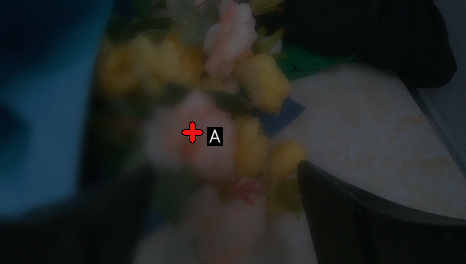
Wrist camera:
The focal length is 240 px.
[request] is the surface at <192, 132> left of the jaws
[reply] yes
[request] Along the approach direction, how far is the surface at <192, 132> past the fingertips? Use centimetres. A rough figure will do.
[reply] 2
